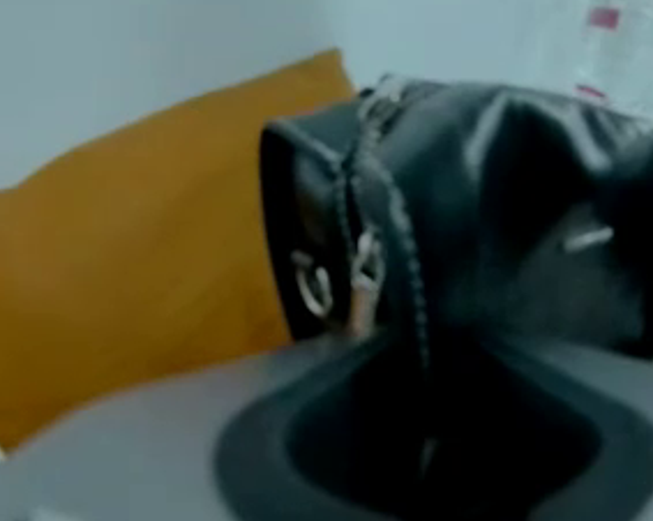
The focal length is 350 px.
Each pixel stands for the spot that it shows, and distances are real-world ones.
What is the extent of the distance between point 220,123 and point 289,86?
9.5 cm

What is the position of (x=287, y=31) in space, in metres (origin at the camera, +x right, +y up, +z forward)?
(-0.059, 0.258, 0.352)

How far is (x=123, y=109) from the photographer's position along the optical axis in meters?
0.309

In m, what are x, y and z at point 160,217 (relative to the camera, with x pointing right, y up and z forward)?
(-0.137, 0.030, 0.291)

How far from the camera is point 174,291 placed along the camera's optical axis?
294mm

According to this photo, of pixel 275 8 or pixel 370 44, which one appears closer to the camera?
pixel 275 8

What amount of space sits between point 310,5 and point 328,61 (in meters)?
0.072

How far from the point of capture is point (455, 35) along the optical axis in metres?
0.508

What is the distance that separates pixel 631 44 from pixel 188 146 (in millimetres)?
976

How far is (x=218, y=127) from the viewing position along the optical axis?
0.322 m

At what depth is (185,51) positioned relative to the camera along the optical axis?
0.308m

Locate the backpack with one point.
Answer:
(506, 220)

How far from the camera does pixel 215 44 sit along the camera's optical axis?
1.048 feet

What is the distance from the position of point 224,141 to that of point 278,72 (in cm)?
11.9

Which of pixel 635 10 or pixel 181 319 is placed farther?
pixel 635 10

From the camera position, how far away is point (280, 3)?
0.326 metres

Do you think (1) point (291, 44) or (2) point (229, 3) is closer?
(2) point (229, 3)

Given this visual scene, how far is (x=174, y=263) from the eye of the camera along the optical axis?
0.965 feet
